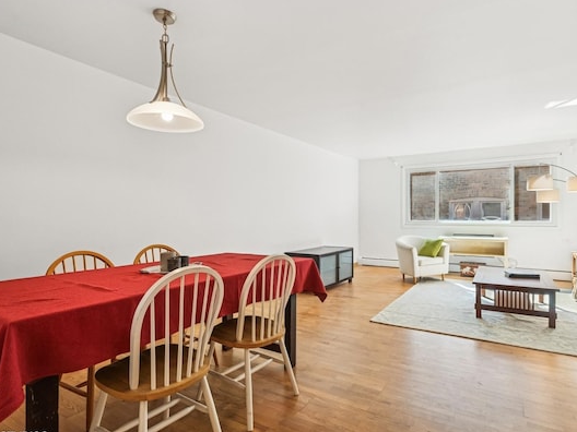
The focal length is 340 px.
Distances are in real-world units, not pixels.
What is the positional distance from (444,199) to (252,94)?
4.92 meters

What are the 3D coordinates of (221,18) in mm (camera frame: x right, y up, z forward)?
(-426, 1272, 2165)

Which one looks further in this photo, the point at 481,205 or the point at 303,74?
the point at 481,205

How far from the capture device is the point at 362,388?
2250mm

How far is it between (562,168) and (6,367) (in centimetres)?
723

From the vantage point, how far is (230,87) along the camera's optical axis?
11.1ft

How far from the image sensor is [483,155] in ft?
20.4

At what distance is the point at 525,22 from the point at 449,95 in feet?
4.46

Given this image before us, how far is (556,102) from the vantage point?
3.54 metres

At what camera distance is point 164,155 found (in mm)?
3580

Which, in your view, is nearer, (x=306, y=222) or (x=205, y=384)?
(x=205, y=384)

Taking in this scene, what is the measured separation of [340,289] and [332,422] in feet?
10.9

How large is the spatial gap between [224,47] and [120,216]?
178 cm

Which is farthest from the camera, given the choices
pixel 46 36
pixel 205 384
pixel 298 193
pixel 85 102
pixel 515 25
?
pixel 298 193

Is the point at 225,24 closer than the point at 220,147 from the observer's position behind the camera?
Yes

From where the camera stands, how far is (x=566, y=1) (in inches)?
73.2

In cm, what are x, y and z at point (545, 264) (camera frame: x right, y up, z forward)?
(454, -86, 566)

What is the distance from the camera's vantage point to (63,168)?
9.31 ft

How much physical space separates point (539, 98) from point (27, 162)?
481 centimetres

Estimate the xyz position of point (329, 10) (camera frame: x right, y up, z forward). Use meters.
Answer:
(0.25, 1.26, 2.02)

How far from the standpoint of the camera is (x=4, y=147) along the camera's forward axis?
2545mm

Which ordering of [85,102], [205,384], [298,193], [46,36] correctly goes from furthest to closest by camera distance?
[298,193]
[85,102]
[46,36]
[205,384]

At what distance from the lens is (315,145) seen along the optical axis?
6042 millimetres
